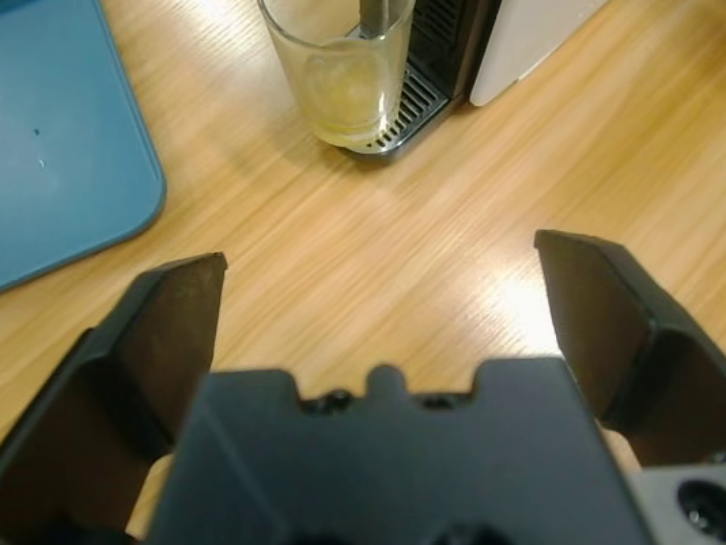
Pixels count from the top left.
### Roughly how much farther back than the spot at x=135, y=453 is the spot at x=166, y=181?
Around 194 mm.

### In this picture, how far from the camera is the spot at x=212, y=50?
Around 300 mm.

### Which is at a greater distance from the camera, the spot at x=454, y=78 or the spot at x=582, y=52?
The spot at x=582, y=52.

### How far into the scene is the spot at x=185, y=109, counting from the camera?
Around 289 mm.

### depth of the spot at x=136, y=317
Around 81 mm.

